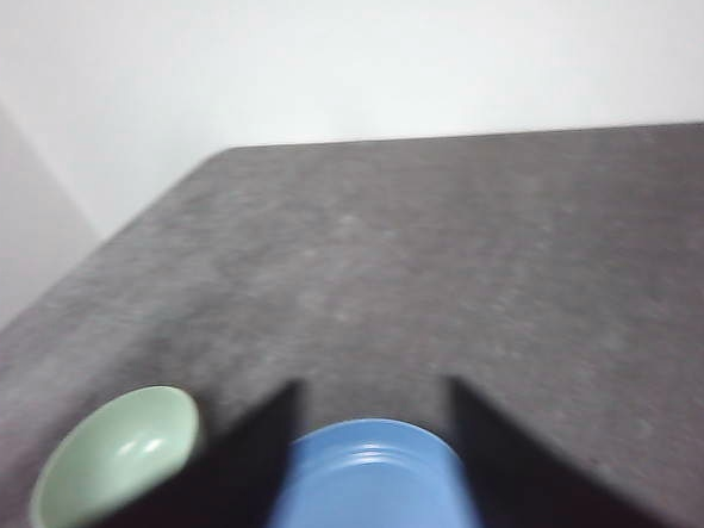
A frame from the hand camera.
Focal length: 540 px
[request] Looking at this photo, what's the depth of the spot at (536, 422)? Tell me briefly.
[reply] Estimated at 0.389 m.
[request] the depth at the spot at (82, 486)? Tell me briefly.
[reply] Somewhere near 0.484 m.
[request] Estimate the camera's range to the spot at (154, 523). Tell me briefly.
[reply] About 0.070 m.
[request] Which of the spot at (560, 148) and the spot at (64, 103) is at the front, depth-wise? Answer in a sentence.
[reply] The spot at (560, 148) sits closer.
